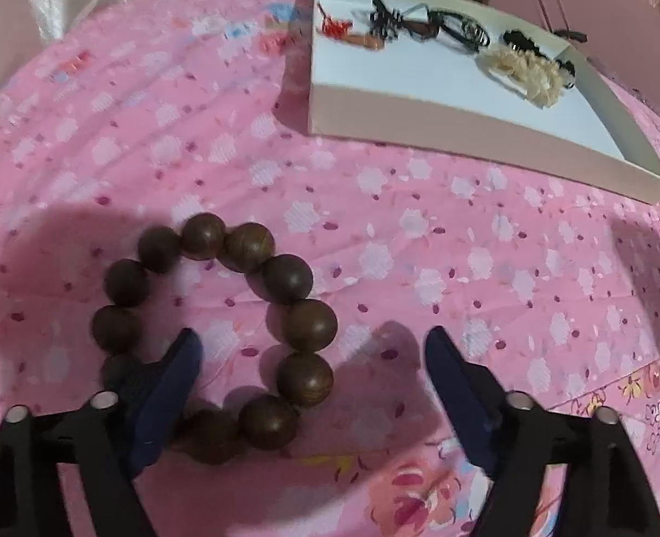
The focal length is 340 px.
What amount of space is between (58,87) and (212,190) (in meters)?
0.18

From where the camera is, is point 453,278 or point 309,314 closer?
point 309,314

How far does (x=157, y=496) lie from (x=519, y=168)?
25.6cm

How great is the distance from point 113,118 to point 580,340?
281 millimetres

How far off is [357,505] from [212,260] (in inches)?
4.40

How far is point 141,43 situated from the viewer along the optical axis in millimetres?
198

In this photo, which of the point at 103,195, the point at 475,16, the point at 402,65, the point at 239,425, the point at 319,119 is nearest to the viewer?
the point at 239,425

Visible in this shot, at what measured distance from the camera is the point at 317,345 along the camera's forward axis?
0.387 feet

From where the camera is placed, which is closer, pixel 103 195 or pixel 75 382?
pixel 75 382

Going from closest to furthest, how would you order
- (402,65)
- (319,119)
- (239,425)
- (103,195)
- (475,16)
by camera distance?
(239,425), (103,195), (319,119), (402,65), (475,16)

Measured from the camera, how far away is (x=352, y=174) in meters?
0.17

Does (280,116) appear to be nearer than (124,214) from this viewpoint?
No

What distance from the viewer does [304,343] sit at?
11.6 centimetres

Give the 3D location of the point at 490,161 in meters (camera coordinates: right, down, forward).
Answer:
(0.101, -0.065, 0.188)

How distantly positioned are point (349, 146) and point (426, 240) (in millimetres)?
66

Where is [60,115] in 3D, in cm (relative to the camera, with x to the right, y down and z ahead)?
(-17.5, -9.7, 15.2)

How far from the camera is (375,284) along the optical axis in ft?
0.46

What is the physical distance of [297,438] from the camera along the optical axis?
0.359ft

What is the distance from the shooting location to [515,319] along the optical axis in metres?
0.14

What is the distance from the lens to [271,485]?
0.10 metres

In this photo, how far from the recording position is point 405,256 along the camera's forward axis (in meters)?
0.15

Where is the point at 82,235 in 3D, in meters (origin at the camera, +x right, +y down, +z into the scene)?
(-0.107, -0.012, 0.118)
